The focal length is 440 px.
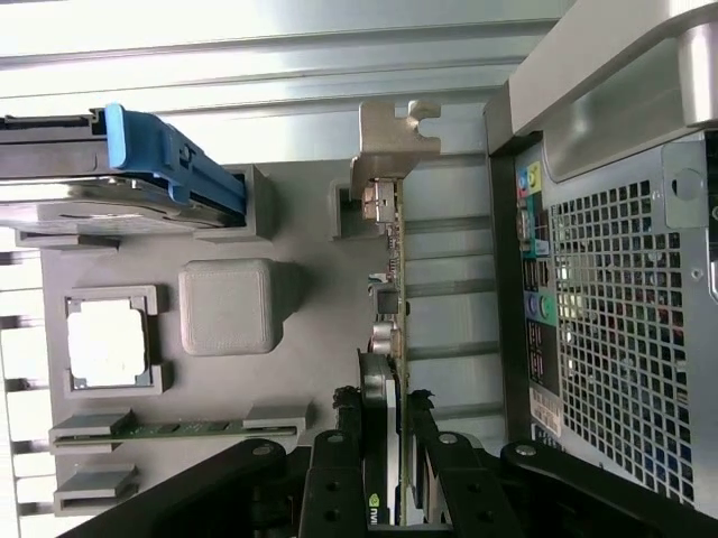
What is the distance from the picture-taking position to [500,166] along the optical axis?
0.259 metres

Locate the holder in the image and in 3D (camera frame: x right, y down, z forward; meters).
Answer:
[259, 206], at (-0.053, -0.037, 0.240)

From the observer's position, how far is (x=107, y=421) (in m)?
0.255

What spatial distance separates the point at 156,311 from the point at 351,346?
118mm

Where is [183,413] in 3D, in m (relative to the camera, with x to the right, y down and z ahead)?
(-0.108, 0.086, 0.272)

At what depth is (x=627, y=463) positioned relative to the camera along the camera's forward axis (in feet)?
0.564

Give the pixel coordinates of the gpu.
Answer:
(390, 281)

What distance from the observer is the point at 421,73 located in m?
0.274

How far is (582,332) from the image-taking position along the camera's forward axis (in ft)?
0.657

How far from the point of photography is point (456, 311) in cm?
27.9

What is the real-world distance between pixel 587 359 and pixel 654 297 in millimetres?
53

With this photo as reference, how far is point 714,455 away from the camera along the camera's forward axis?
0.129 meters

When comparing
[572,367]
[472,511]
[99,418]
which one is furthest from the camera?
[99,418]

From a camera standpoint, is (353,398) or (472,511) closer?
(472,511)

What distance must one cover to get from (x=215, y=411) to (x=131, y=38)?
0.238 m

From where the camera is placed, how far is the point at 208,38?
272 millimetres

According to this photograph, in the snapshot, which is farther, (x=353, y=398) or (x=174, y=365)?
(x=174, y=365)

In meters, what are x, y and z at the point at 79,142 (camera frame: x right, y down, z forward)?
(-0.076, -0.036, 0.119)

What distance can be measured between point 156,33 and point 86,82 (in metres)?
0.054
